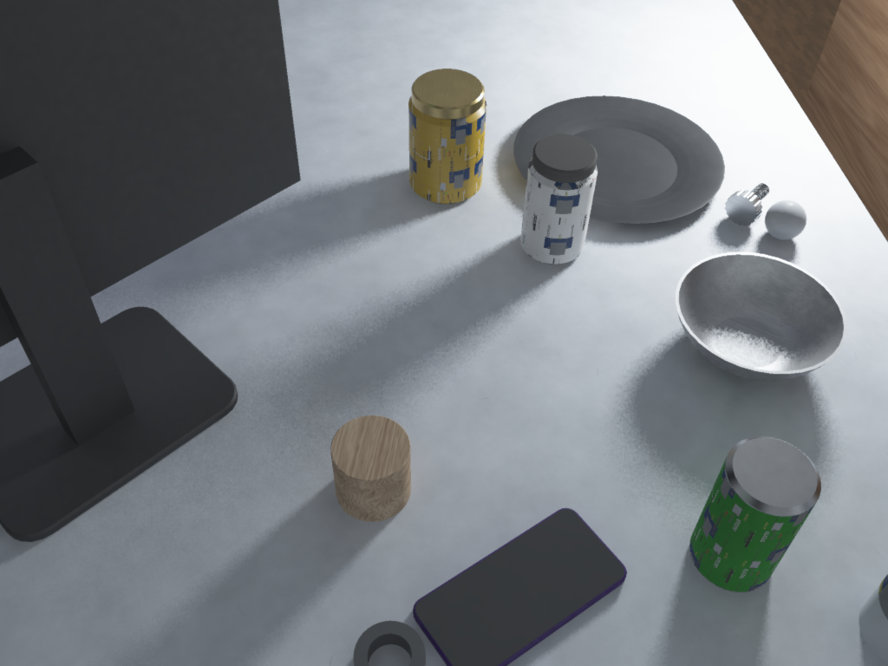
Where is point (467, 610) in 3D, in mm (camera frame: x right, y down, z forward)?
(18, 209, 671)

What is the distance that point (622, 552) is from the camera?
0.715 m

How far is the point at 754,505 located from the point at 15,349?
67.1cm

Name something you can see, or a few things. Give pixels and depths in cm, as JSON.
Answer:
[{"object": "phone", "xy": [519, 593], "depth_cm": 68.1}, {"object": "can", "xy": [754, 512], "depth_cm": 61.3}]

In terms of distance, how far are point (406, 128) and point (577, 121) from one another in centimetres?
21.1

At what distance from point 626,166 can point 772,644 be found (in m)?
0.575

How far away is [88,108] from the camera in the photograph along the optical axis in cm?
62.4

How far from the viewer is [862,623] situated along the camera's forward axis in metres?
0.673

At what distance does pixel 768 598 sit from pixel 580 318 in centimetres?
31.7

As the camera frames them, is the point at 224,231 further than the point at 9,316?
Yes

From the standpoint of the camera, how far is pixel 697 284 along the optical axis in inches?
34.56

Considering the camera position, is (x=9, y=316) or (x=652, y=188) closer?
(x=9, y=316)

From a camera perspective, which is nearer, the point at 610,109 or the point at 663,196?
the point at 663,196

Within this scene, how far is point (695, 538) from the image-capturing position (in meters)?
0.699

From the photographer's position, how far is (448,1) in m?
1.315

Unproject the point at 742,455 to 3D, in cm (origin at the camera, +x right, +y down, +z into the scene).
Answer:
(21.2, 8.7, 63.3)

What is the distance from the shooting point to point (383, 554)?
71.0cm

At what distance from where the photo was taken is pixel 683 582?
69.9cm
